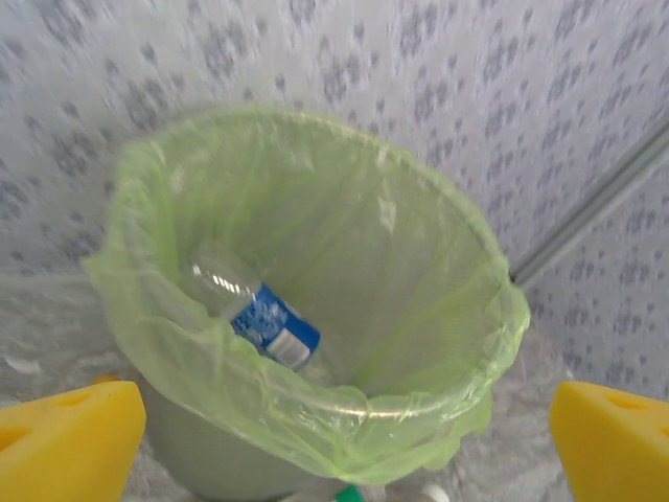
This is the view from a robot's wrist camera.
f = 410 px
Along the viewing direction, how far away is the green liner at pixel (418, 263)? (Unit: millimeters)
about 372 mm
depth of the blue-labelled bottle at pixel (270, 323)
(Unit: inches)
about 13.9 in
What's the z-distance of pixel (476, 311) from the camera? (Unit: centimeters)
about 29.6 cm
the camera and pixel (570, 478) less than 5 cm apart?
no
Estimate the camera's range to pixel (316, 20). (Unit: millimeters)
about 360 mm
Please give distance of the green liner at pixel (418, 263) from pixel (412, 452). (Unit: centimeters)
about 17.2 cm
